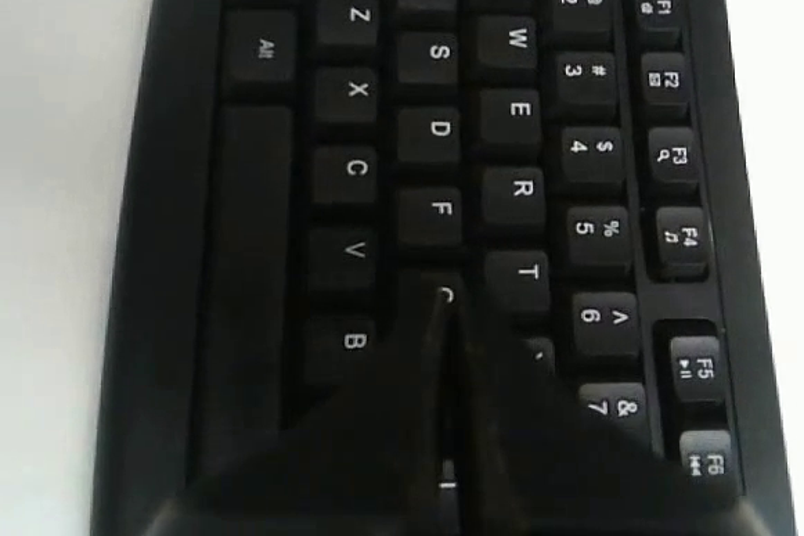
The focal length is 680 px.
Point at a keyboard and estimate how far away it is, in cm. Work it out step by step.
Position in the image: (453, 82)
Edge pixels: (123, 207), (749, 207)
Size in pixels = 749 - 123 = 626 px
Real size ≈ 14.2 cm
Distance = focal length × real size / size in pixels = 680 × 14.2 / 626 = 15.4 cm
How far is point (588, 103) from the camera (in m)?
0.16
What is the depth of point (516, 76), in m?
0.16
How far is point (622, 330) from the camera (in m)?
0.15
